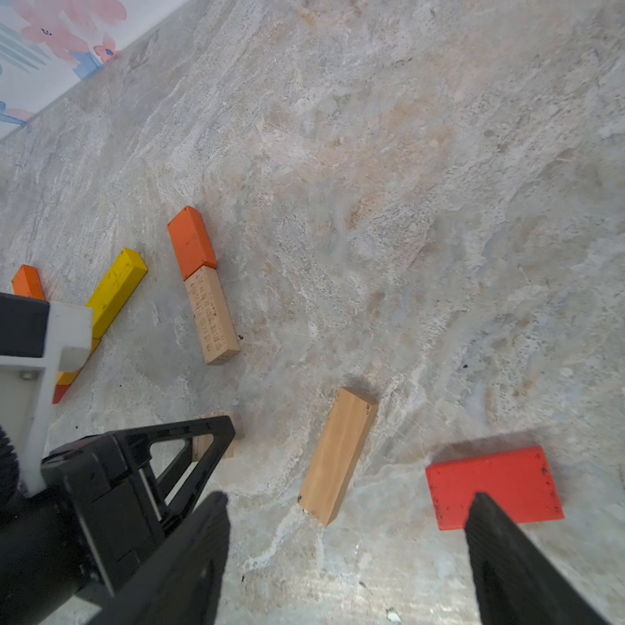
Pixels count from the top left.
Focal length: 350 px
[request] Give me the fingertip distance to the orange block.
A. 68 cm
B. 27 cm
C. 43 cm
D. 17 cm
[reply] B
